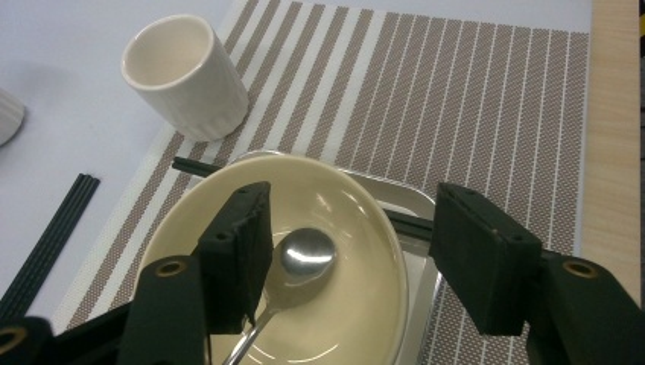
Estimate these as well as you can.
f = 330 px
Input: What's the actual width across the white cup at (184, 87)? A rough figure will do.
Output: 6 centimetres
Input: I need to know which is nearer the camera, the striped placemat or the cream bowl.
Output: the cream bowl
Input: distance from the striped placemat at (423, 101) to the white cup at (184, 87)? A rough figure will do.
Output: 16 centimetres
Input: How far off is the white cup at (184, 87) from whoever took this picture? A rough figure will do.
Output: 20 centimetres
